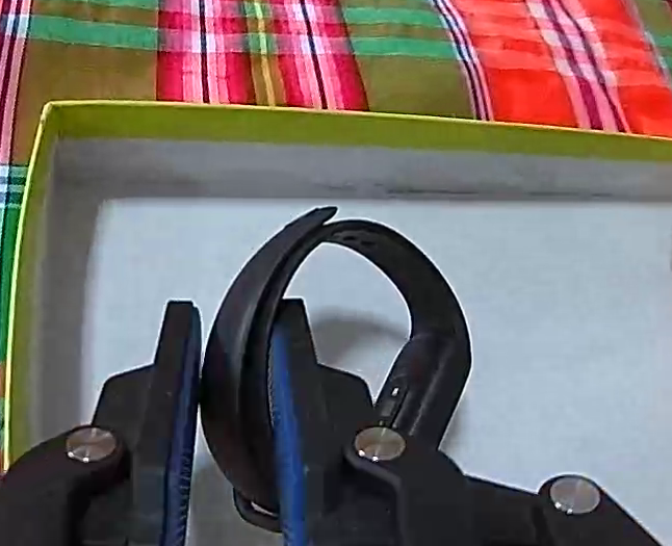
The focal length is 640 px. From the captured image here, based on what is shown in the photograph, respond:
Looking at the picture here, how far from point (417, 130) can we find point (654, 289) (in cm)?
11.9

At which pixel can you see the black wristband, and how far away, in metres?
[344, 325], 0.170 metres

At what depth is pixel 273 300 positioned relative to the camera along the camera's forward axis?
121 millimetres

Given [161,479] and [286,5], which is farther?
[286,5]

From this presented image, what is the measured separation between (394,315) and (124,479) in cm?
10.9

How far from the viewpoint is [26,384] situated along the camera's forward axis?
0.117 metres

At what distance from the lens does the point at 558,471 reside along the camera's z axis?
0.577 ft

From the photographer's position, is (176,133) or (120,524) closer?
(120,524)

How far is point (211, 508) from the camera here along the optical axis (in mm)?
139

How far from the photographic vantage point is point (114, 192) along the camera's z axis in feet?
0.520

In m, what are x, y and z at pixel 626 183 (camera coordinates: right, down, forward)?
(0.112, -0.029, 0.225)

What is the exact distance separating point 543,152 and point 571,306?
50 millimetres

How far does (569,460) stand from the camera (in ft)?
0.586

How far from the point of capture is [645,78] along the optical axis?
0.894 ft

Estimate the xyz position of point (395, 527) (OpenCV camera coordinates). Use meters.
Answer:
(0.008, 0.031, 0.073)

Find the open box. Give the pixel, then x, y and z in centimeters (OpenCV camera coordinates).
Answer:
(31, 271), at (-6.3, 0.1, 12.3)

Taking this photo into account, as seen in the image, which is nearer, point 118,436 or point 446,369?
point 118,436

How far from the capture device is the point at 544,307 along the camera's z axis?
196 mm

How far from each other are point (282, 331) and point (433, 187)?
0.094 meters
